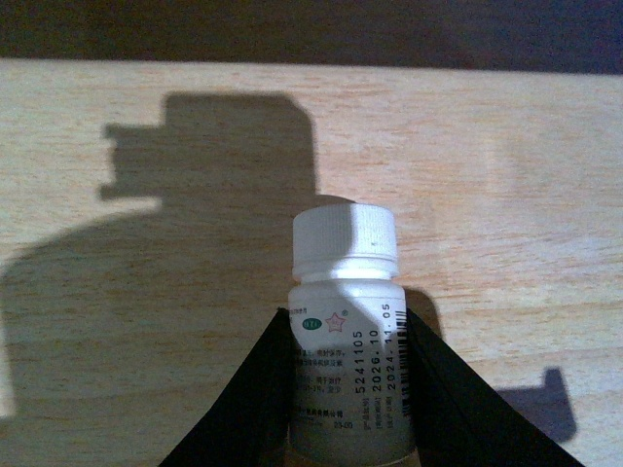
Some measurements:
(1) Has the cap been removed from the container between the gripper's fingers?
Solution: No, the cap is still on the container.
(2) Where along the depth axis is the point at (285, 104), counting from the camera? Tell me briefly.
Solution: 13.0 centimetres or so.
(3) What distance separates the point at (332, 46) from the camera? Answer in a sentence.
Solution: The camera is 13.8 centimetres from the point at (332, 46).
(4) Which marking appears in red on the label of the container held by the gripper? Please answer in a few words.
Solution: A red star outline
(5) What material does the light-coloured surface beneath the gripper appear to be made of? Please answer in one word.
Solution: Wood
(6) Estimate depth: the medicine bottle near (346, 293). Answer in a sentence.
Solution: I'd estimate 8.5 centimetres.
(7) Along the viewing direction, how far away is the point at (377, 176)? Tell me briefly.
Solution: 12.6 centimetres from the camera.
